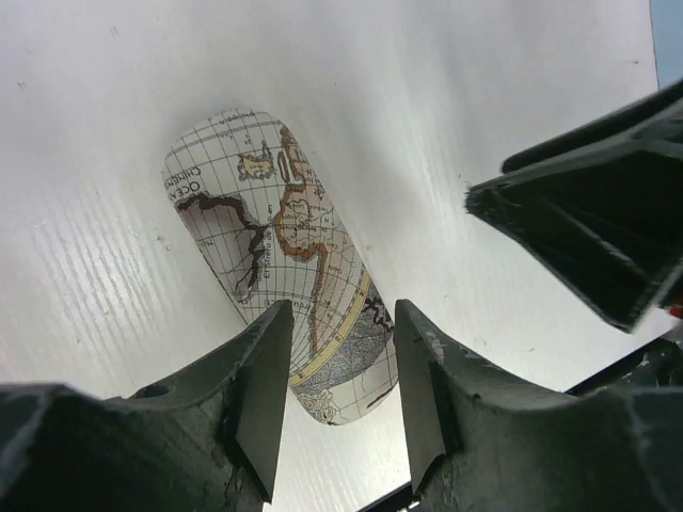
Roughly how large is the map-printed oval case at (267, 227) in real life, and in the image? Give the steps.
True size: about 15.4 cm
Edges: (204, 121), (374, 407)
Size in the image = sqrt((374 - 204)^2 + (407 - 121)^2) = 333 px
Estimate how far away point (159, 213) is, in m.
0.19
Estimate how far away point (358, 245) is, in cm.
22.7
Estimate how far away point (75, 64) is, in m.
0.17
